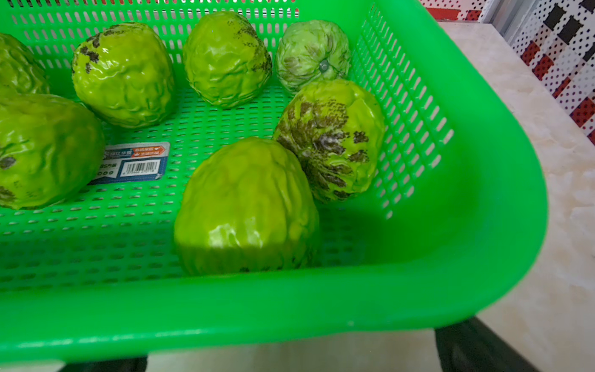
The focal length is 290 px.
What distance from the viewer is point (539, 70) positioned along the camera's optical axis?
0.356 m

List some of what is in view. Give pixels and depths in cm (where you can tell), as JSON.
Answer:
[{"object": "small printed label", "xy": [135, 164], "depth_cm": 20.8}, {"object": "shallow green basket", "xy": [185, 320]}]

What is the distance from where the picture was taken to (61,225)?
0.586 feet

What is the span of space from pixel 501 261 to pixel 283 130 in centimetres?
11.8

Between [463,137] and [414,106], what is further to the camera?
[414,106]

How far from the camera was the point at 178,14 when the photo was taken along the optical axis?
8.76 inches

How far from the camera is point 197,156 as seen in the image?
215mm

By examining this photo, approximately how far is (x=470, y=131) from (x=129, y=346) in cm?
12.8

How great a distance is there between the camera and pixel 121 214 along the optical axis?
0.610ft

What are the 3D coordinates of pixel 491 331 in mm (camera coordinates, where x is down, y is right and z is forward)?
(37, 54, 86)

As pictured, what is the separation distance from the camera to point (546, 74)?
0.349m

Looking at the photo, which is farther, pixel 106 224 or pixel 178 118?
pixel 178 118

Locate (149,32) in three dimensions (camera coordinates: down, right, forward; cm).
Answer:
(-10.9, -11.3, 20.4)

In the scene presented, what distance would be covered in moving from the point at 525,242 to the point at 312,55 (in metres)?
0.174

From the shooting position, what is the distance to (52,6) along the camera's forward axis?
0.685ft

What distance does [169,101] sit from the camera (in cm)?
22.0

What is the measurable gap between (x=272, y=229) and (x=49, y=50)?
265 mm

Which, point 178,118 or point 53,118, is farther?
point 178,118
